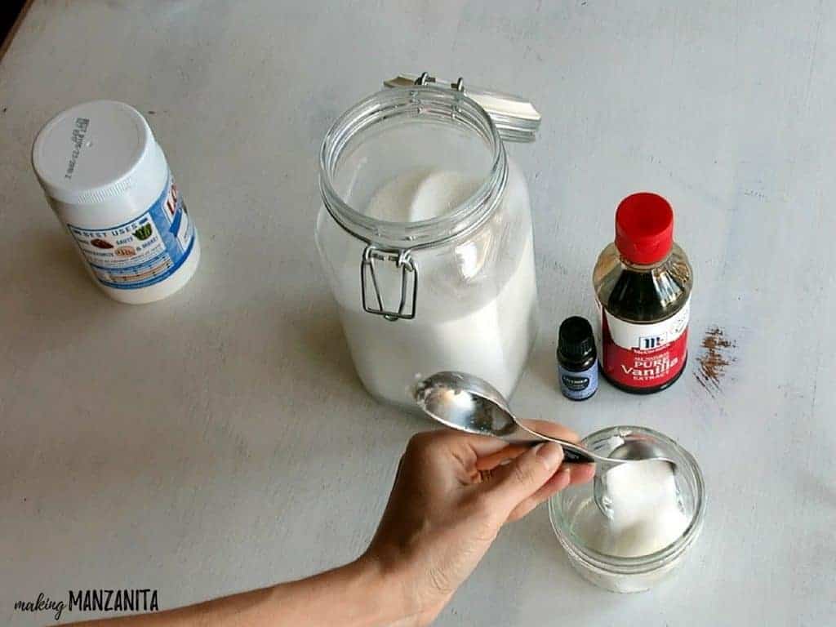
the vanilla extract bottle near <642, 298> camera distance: 101.2 cm
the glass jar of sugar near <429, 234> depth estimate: 96.6 cm
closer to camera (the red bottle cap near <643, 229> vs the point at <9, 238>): the red bottle cap near <643, 229>
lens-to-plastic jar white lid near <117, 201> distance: 107.3 cm
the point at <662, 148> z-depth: 118.5 cm
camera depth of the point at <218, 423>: 111.4 cm
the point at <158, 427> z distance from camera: 111.8 cm
